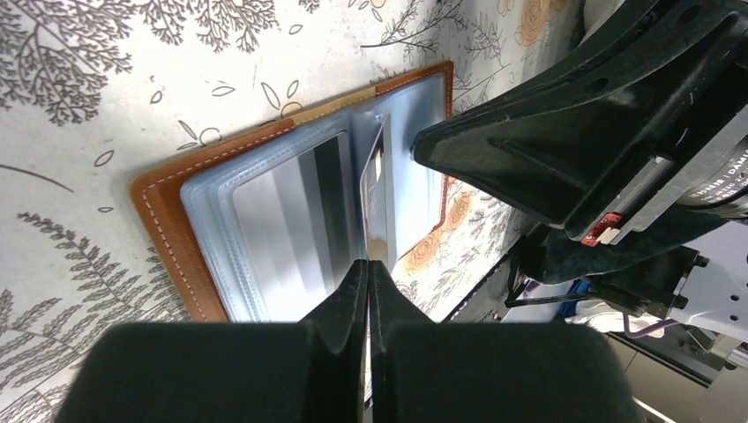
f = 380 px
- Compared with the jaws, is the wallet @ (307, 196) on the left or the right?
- Left, as far as I can tell.
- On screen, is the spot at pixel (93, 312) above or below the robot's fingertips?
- In the 2D image, the spot at pixel (93, 312) is below the robot's fingertips.
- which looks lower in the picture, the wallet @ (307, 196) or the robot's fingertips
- The robot's fingertips are lower in the picture.
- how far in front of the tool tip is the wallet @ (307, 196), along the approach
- Something like 0.02 meters.
